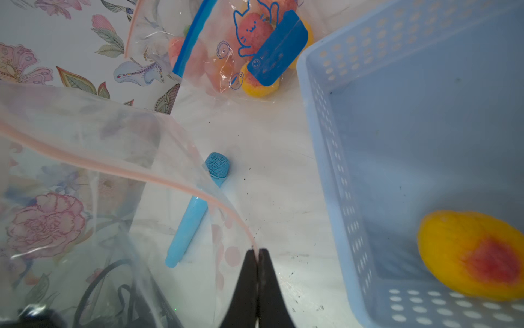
end effector centering move for the basket at (412, 82) (m; count right and up as positive) = [0.181, 0.065]
distance, fingertips to the yellow fruit at (470, 246) (m) = 0.159
camera range to the basket at (412, 82) (m) = 0.214
